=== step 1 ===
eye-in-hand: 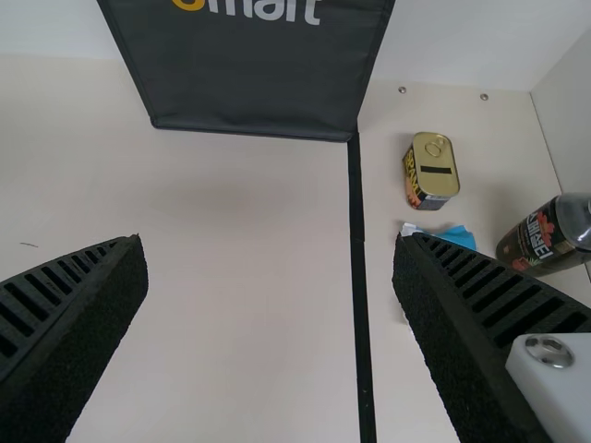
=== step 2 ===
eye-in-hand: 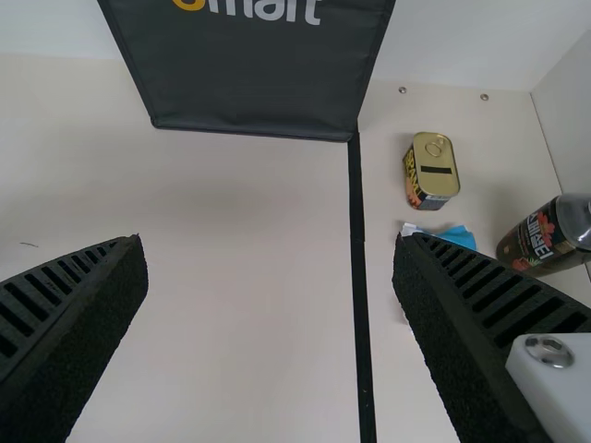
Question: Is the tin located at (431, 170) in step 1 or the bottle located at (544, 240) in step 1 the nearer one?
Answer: The bottle.

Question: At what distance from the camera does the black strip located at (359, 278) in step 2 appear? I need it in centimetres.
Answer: 45.3 centimeters.

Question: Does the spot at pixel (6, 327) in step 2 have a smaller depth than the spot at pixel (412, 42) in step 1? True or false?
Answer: True.

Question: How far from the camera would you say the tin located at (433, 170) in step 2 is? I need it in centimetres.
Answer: 47.5 centimeters.

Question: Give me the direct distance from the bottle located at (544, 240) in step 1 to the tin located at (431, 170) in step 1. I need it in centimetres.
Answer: 15.2 centimeters.

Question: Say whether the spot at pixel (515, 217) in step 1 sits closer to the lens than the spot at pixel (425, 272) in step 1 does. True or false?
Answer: False.

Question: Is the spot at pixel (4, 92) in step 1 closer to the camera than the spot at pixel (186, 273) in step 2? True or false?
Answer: False.

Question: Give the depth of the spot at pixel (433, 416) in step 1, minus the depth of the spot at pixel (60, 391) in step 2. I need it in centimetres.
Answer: 32.2 centimeters.

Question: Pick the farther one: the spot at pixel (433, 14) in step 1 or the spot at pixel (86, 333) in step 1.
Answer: The spot at pixel (433, 14) in step 1.

